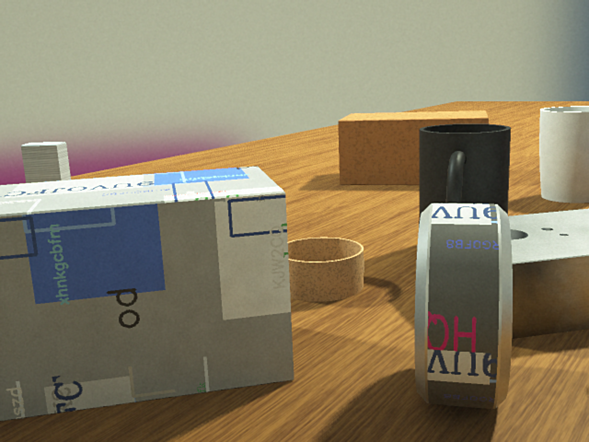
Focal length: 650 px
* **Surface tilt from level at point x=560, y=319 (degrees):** 90 degrees
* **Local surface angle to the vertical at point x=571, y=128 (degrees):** 1 degree
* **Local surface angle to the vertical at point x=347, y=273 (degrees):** 1 degree
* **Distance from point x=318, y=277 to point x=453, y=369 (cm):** 16.5 cm
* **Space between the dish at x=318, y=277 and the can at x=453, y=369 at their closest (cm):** 8.8 cm
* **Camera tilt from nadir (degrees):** 76 degrees
